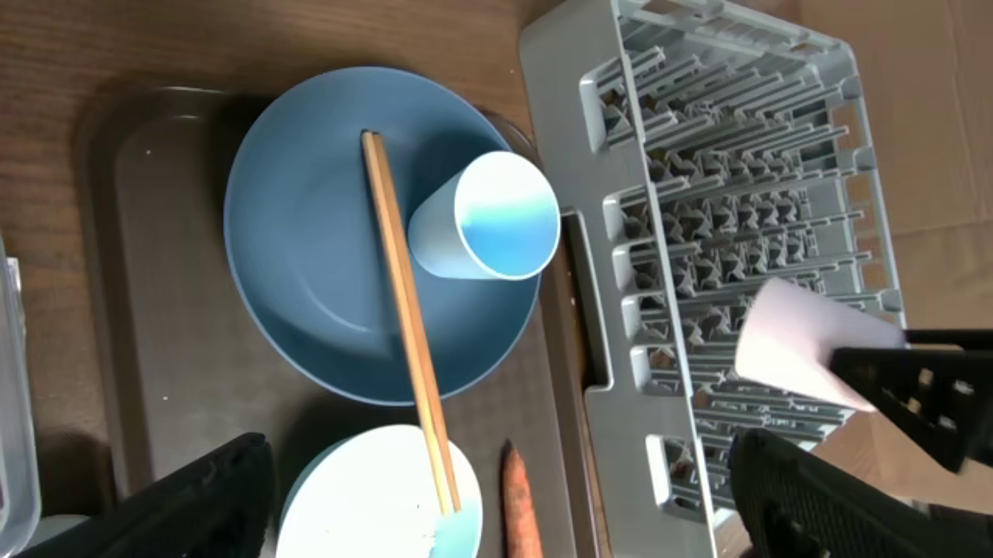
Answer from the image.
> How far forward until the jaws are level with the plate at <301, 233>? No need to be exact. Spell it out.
two hundred sixteen millimetres
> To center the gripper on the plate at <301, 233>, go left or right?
left
